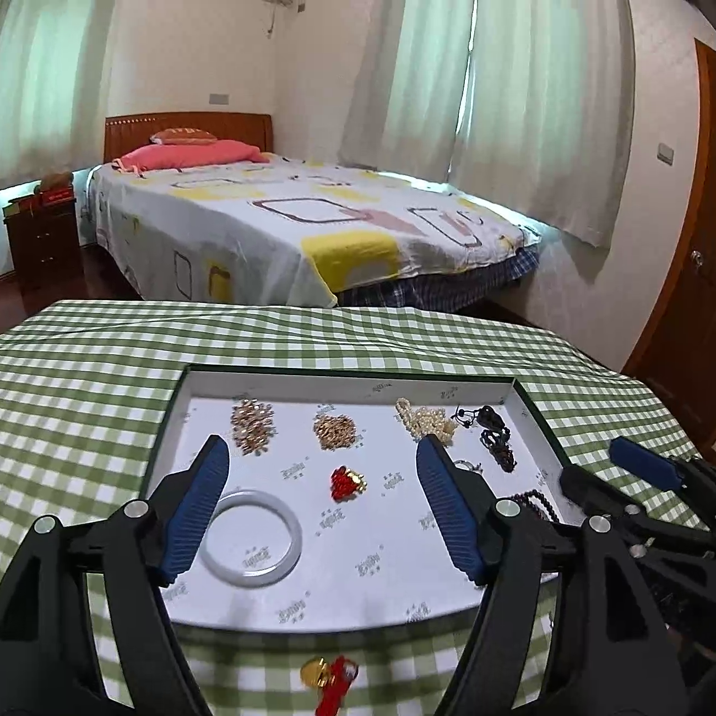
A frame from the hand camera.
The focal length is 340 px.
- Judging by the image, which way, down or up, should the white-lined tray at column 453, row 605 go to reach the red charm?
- up
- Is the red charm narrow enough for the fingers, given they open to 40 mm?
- yes
